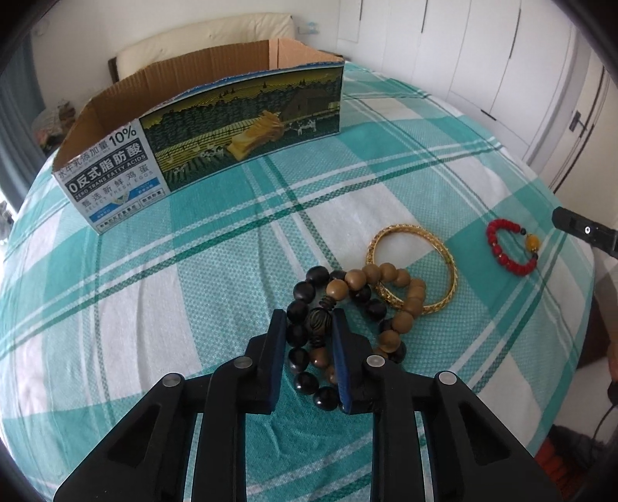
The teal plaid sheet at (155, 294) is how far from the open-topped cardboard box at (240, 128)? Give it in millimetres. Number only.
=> 144
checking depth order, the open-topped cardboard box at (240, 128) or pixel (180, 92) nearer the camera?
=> open-topped cardboard box at (240, 128)
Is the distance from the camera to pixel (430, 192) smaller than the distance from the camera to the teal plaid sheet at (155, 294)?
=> No.
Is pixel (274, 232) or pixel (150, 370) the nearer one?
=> pixel (150, 370)
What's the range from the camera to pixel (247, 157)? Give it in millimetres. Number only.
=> 201
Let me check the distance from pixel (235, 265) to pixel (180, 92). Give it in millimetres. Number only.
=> 295
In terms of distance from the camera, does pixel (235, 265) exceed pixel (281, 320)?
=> Yes.
